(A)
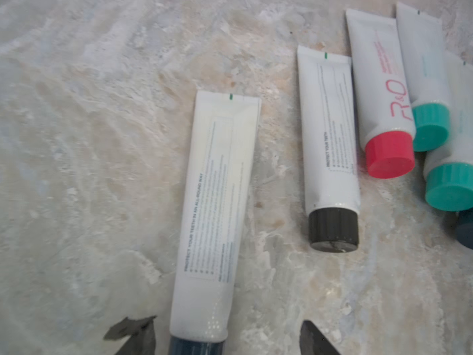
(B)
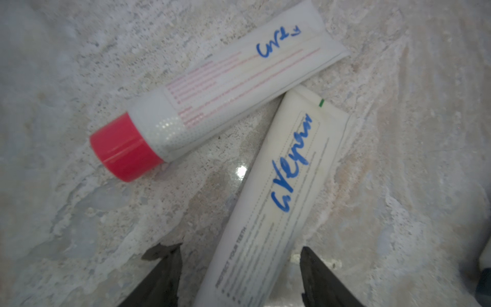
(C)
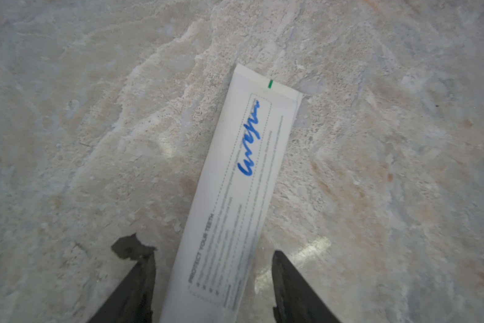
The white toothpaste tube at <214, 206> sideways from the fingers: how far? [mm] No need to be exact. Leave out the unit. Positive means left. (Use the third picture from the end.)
9
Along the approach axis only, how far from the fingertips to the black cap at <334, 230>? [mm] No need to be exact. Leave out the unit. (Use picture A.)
40
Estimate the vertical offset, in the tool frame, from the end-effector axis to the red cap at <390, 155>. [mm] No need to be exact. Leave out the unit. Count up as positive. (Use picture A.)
48
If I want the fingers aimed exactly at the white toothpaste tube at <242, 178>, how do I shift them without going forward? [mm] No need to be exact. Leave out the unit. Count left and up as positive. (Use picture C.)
[-15, 16]
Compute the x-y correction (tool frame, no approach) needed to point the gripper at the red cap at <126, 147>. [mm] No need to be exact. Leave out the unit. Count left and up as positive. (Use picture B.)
[53, 55]
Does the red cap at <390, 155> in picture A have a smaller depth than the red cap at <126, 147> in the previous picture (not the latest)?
Nope
